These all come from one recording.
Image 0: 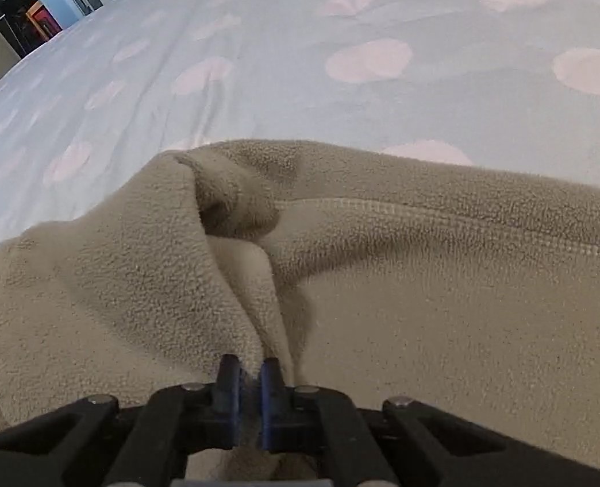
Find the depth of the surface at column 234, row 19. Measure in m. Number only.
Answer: 0.492
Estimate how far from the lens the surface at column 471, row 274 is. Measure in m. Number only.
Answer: 0.148
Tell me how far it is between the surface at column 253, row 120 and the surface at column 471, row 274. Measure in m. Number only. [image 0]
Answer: 0.219
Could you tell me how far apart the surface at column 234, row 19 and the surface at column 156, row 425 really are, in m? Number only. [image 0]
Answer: 0.530
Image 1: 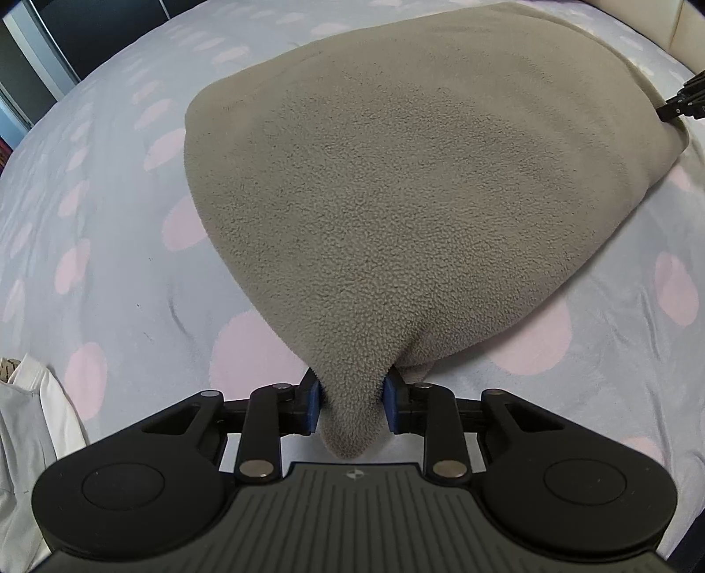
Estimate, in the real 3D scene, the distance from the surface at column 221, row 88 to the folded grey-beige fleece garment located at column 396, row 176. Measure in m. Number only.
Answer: 0.173
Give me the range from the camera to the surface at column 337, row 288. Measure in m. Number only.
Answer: 0.138
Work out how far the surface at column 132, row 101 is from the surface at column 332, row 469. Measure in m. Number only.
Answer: 0.676
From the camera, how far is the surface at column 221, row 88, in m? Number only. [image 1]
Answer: 0.206
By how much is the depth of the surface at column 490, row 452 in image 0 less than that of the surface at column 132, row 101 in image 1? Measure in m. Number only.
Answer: 0.355
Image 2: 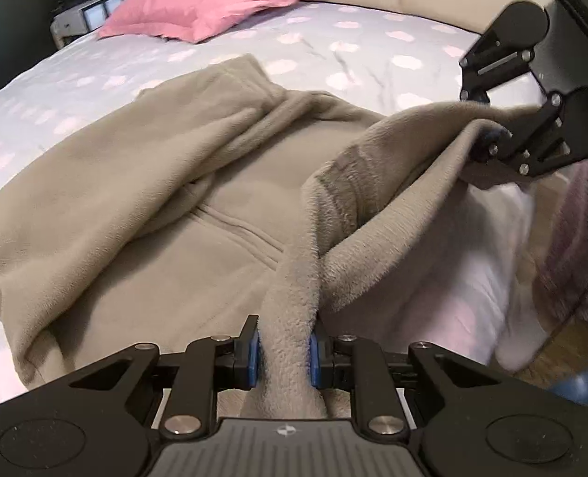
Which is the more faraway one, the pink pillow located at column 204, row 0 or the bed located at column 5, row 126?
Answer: pink pillow
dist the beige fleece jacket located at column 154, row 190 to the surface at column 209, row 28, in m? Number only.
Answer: 0.695
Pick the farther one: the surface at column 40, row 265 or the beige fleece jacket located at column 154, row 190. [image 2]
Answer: beige fleece jacket located at column 154, row 190
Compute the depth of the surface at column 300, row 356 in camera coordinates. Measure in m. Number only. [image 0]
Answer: 0.156
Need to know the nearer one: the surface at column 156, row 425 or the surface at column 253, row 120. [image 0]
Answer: surface at column 156, row 425
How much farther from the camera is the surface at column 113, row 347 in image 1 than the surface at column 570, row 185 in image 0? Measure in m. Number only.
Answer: 0.080
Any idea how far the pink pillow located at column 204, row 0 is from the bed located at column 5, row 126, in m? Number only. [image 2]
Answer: 0.659
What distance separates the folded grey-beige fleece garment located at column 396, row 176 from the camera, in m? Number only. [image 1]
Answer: 0.150
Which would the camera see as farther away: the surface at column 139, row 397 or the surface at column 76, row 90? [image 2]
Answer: surface at column 76, row 90
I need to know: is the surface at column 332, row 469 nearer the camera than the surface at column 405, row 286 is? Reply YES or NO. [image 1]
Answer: YES.
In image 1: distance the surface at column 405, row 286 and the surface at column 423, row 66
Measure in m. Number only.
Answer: 0.150
